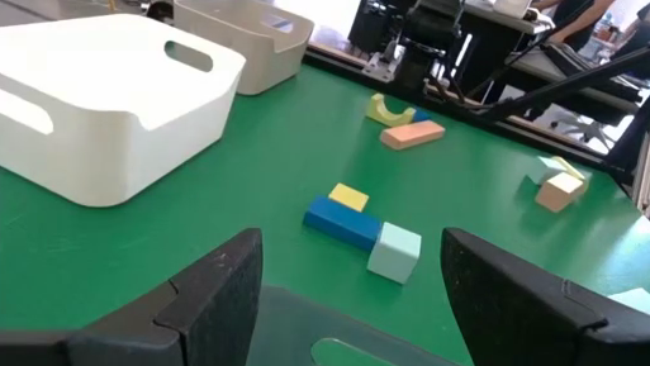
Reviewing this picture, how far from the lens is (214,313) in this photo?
7.0 cm

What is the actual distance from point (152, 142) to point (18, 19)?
10.442 feet

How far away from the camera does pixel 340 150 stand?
1.543ft

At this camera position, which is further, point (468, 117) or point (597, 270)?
point (468, 117)

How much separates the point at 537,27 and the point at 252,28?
791 millimetres

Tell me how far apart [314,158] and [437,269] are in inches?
6.74

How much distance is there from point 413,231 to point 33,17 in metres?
3.293

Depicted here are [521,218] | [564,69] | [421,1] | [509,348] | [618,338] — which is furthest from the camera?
[564,69]

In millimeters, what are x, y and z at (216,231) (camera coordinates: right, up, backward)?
(-80, -35, -298)

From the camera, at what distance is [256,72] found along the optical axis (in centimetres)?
50.6

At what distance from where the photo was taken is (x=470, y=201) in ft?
1.489

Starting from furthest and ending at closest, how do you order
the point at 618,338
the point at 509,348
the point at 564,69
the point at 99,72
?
1. the point at 564,69
2. the point at 99,72
3. the point at 509,348
4. the point at 618,338

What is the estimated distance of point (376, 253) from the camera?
12.01 inches

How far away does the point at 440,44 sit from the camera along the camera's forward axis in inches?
26.16

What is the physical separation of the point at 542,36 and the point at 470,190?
84.1 centimetres

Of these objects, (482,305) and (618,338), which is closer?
(618,338)

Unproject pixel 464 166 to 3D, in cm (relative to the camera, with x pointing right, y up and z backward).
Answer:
(17.9, 2.1, -53.1)

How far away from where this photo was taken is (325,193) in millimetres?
383

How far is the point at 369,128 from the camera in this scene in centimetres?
54.7

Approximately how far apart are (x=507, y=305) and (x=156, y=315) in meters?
0.061

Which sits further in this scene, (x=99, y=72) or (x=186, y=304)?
(x=99, y=72)

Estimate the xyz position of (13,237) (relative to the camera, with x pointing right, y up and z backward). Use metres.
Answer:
(-0.189, -0.033, -0.241)

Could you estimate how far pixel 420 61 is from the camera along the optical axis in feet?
2.272
